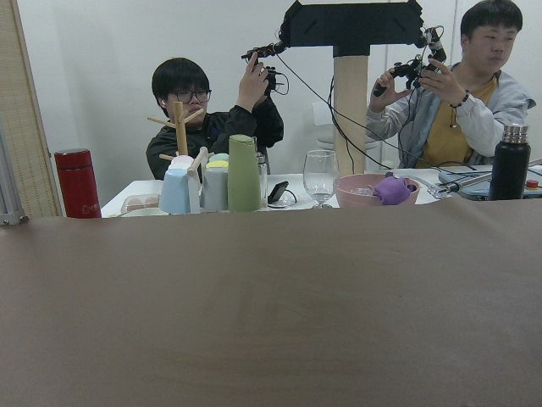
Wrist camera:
distant one of the surface at (x=305, y=225), the surface at (x=459, y=276): surface at (x=305, y=225)
the surface at (x=246, y=365) camera range (mm): 361
lens-to-surface at (x=98, y=352) distance (mm): 386
